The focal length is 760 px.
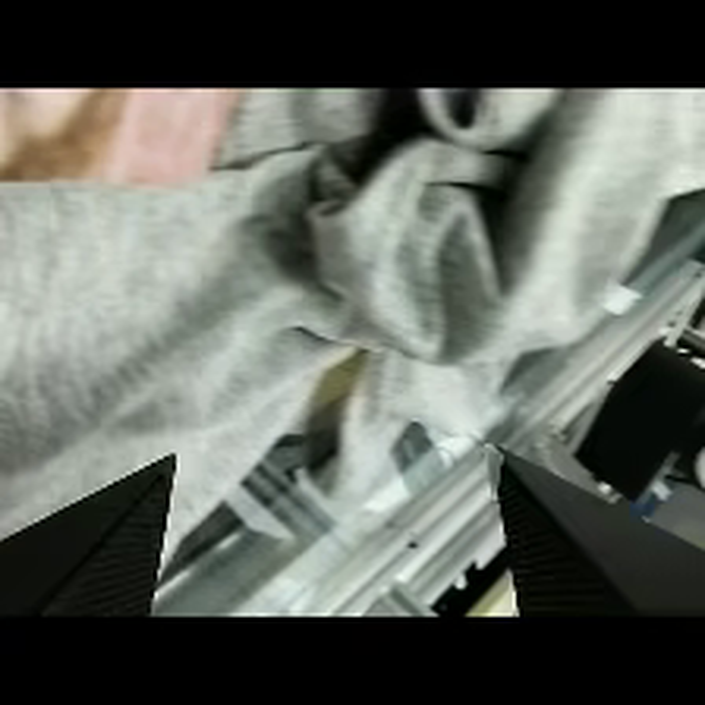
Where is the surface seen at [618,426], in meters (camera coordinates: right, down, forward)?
(0.256, 0.055, 0.667)

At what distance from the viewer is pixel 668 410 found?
2.080 feet

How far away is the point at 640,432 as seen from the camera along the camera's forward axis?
0.653 metres

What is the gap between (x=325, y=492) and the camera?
38.3 centimetres

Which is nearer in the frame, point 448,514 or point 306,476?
point 306,476

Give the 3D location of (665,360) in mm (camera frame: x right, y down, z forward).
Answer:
(292, -4, 655)

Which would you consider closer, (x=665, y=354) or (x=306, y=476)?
(x=306, y=476)

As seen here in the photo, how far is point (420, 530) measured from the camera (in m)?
0.494

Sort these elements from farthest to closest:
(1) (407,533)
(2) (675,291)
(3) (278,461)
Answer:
1. (2) (675,291)
2. (1) (407,533)
3. (3) (278,461)

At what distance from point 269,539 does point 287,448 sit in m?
0.058

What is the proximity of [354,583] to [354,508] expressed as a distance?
77 mm

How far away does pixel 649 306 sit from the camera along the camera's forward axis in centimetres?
69.6

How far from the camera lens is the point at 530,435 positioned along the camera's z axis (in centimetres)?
55.8

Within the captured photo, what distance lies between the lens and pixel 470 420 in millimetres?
453

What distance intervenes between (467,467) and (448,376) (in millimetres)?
136

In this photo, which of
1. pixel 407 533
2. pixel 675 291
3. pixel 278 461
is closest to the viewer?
pixel 278 461

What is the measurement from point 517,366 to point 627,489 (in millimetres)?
268

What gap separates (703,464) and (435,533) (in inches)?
10.93

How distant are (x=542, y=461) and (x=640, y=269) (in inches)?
7.08

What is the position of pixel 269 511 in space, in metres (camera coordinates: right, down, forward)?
(-0.028, 0.069, 0.354)

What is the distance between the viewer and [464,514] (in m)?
0.509

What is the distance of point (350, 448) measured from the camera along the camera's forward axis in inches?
14.83

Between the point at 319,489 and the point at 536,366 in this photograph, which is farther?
the point at 536,366
